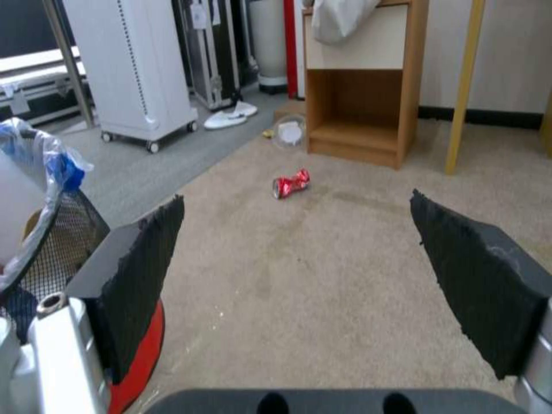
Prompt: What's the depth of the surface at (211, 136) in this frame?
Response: 1.61 m

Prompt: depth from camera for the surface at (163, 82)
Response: 1.49 m

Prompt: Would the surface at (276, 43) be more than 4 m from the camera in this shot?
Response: no

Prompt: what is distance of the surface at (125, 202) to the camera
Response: 1.15 m

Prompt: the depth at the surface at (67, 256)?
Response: 0.27 m

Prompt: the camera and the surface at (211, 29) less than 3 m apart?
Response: yes

